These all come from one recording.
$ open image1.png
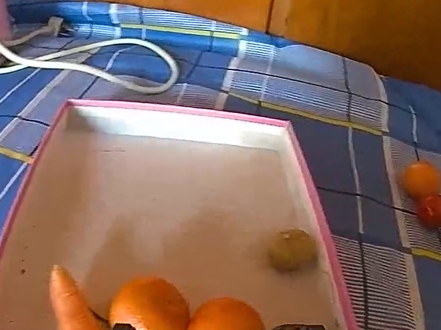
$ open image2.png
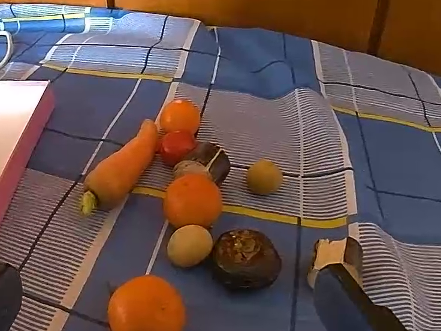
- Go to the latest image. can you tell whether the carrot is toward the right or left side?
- Left.
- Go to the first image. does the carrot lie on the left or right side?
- Left.
